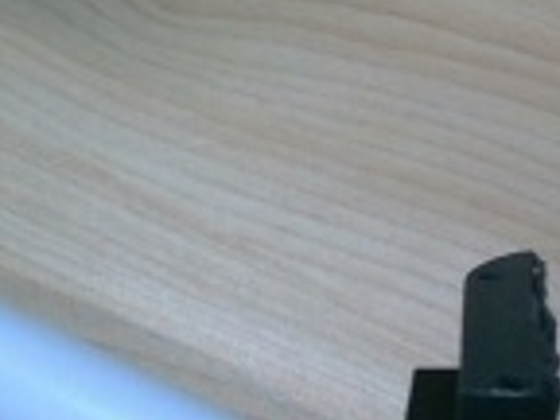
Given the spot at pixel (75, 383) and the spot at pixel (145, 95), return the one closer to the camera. spot at pixel (75, 383)
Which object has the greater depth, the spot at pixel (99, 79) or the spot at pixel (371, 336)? spot at pixel (99, 79)
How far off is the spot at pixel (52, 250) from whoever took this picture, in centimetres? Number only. 20.2
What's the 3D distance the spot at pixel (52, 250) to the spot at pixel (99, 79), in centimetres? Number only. 4.9
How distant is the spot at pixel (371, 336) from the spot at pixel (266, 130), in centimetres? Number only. 6.1
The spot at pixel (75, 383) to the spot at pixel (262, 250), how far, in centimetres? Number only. 4.6
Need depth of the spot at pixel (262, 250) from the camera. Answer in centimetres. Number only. 18.7
